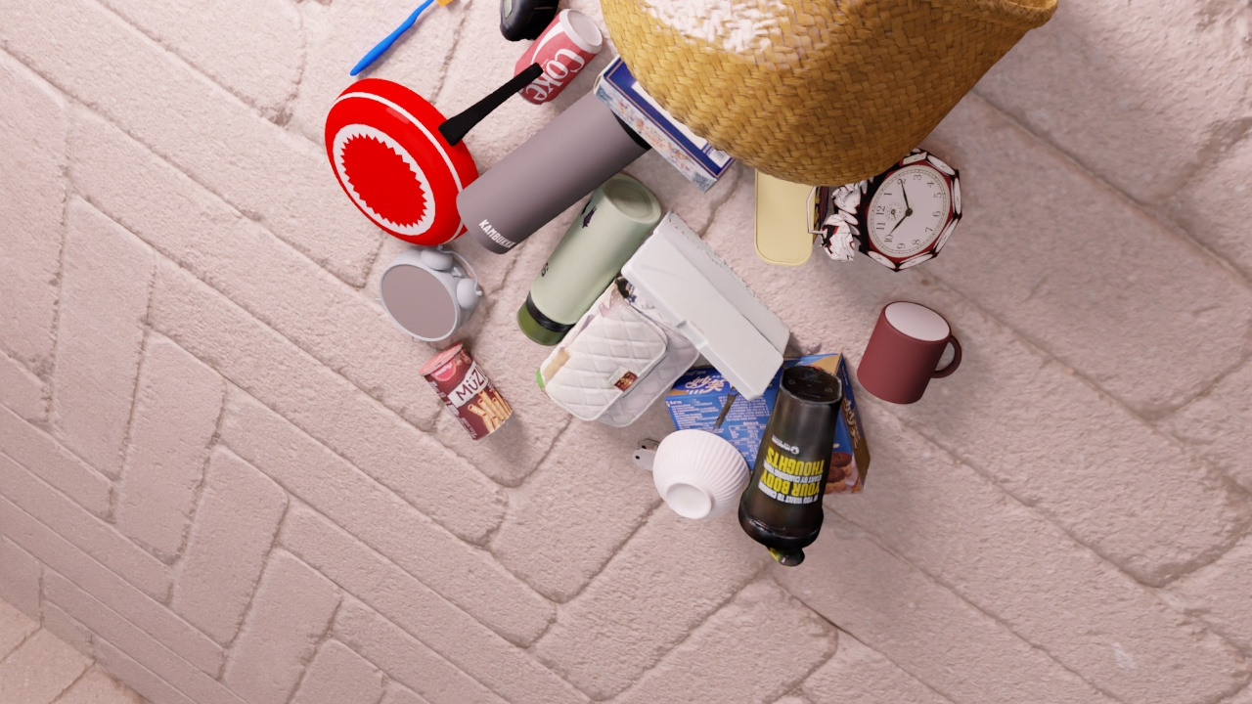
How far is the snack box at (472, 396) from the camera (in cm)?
121.8
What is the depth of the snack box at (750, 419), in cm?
106.4
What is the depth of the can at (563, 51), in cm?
92.2
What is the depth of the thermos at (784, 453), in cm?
97.9
